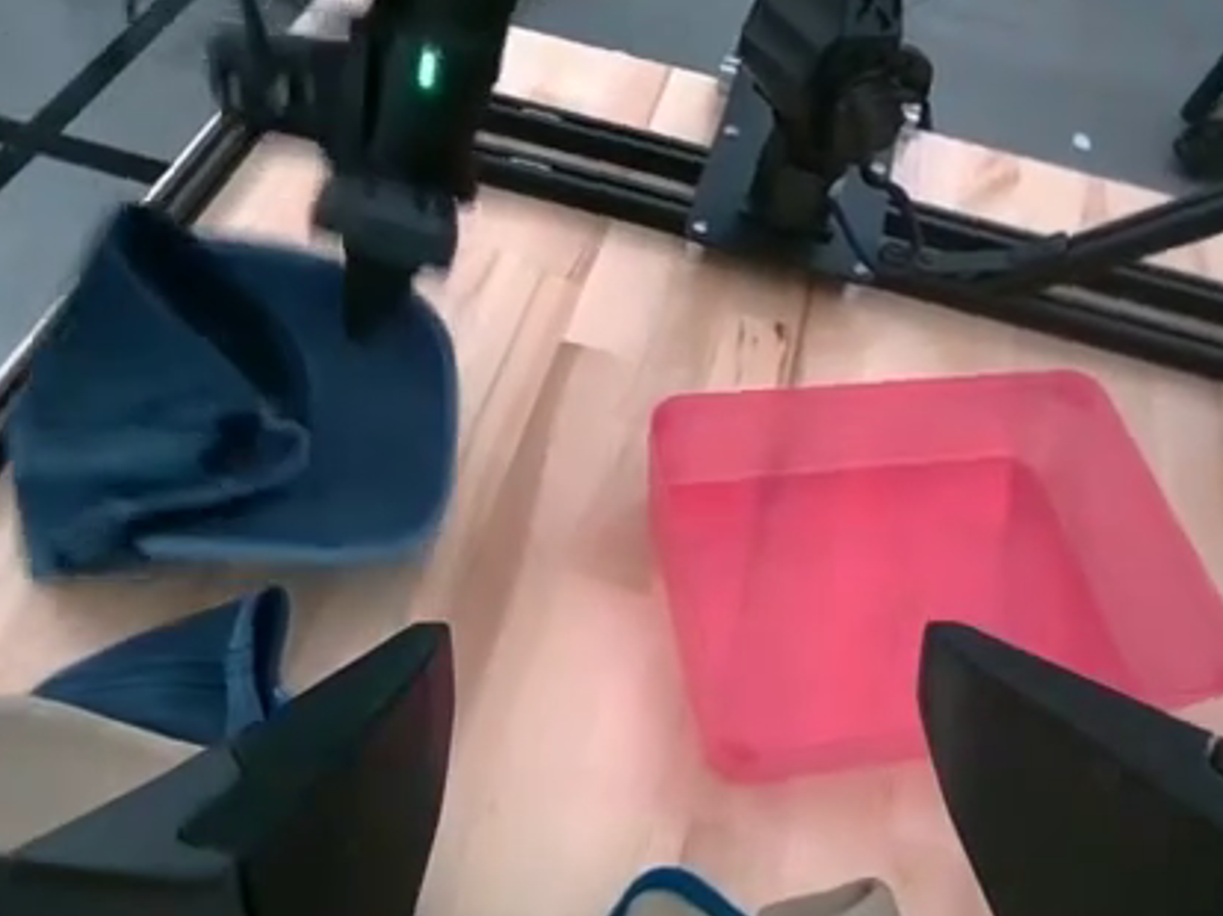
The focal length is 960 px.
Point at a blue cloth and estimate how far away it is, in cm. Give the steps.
Position in the image: (228, 435)
Opposite edges: (23, 394), (457, 376)
Apparent size = √((457 - 23)² + (394 - 376)²) = 434 px
Actual size ≈ 21.7 cm
Depth = focal length · actual size / apparent size = 960 · 21.7 / 434 = 48.0 cm
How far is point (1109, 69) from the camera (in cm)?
247.9
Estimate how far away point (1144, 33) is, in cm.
258.9
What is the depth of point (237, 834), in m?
0.06
